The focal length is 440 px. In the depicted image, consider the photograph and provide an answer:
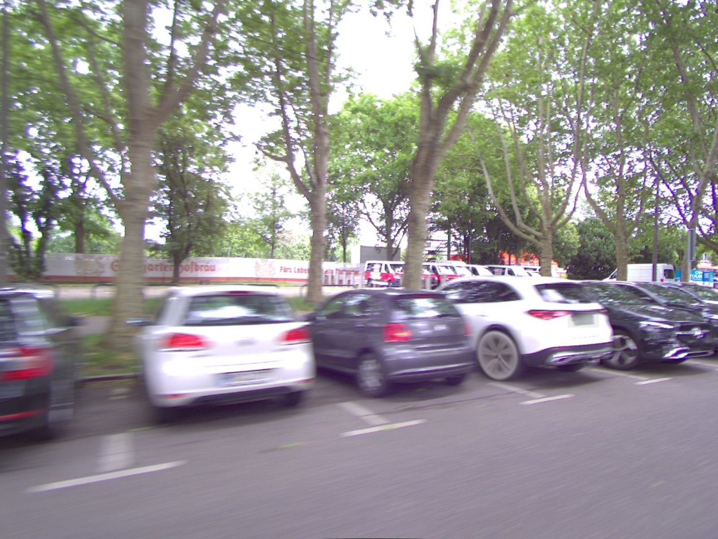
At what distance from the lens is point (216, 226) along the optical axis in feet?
116

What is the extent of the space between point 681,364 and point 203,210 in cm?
3411

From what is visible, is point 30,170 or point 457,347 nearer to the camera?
point 457,347

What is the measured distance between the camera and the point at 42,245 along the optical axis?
30964mm

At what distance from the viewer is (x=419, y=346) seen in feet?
18.5

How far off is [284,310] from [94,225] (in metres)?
45.2

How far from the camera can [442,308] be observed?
236 inches

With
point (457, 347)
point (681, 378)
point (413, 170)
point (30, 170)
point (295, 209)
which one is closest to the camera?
point (457, 347)

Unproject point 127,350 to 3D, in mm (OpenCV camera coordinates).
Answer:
(-4359, 1465, 8514)

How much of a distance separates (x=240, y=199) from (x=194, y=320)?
4595cm

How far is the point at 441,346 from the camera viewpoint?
5.72 m

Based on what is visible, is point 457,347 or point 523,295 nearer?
point 457,347

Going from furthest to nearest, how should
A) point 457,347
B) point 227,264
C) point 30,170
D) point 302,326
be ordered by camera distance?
point 227,264
point 30,170
point 457,347
point 302,326

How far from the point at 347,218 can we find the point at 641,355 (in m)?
39.1

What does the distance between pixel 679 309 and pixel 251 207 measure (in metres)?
46.5

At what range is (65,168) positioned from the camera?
3284cm

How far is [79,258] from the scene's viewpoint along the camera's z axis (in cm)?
3435

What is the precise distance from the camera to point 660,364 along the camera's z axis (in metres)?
7.71

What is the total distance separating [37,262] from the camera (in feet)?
102

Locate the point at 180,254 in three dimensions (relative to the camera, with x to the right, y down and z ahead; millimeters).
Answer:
(-14069, -1096, 35521)

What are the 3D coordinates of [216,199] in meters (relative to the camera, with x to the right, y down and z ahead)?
(-10.79, -5.13, 34.08)

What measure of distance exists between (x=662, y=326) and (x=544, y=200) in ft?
61.9

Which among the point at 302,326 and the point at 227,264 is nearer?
the point at 302,326
